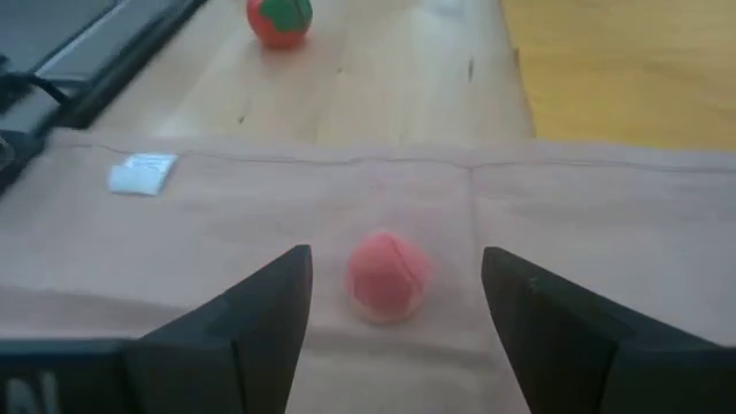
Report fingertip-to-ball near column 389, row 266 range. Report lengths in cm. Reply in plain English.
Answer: The distance separating the ball near column 389, row 266 from the fingertips is 2.0 cm.
